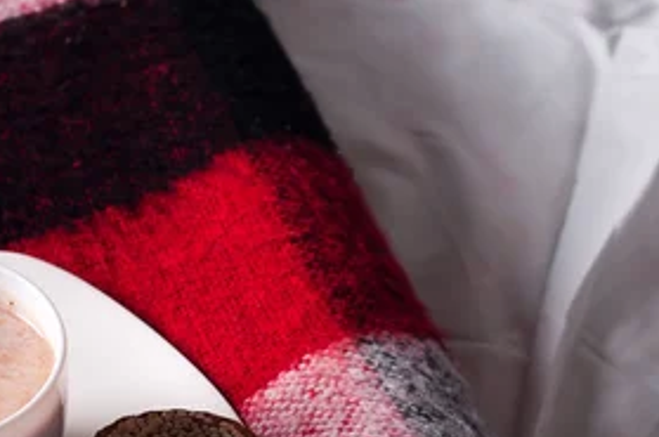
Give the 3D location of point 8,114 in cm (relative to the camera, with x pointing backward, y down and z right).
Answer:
(-81, -6, -18)

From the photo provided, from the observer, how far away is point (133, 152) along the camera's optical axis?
31.4 inches

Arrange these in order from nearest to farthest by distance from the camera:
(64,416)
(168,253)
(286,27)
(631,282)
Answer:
1. (64,416)
2. (168,253)
3. (631,282)
4. (286,27)

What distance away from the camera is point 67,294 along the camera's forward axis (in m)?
0.70

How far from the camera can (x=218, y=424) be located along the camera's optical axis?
1.98 ft

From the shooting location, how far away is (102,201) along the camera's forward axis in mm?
771

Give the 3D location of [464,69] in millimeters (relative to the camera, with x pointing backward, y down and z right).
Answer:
(-1052, -107, 97)

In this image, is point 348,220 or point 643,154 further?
point 643,154

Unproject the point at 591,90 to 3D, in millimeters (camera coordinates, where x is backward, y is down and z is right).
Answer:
(-1034, -90, 186)

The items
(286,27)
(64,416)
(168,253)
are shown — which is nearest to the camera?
(64,416)

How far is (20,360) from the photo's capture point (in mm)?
584

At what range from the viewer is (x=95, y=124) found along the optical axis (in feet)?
2.66

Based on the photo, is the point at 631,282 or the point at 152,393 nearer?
the point at 152,393

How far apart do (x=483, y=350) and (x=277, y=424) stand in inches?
9.2

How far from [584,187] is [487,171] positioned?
7 centimetres

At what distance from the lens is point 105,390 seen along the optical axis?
2.11 ft

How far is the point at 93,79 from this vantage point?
0.83 meters

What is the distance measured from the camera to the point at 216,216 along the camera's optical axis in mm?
760

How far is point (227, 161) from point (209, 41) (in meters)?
0.10

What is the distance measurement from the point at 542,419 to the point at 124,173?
0.27 metres

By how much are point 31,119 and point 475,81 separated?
0.36 meters

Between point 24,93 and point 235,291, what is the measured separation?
0.64 ft

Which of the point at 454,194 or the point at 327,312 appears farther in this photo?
the point at 454,194
